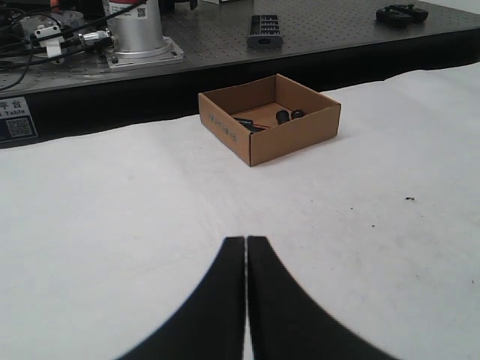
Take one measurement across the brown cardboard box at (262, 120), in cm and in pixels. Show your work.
Physical size ≈ 17.9 cm
Endpoints: (213, 132), (336, 102)
Size in the image = sqrt((336 - 213)^2 + (132 - 102)^2) = 127 px
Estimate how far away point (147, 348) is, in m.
0.06
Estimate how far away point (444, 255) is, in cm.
34.7
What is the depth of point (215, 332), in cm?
6.8
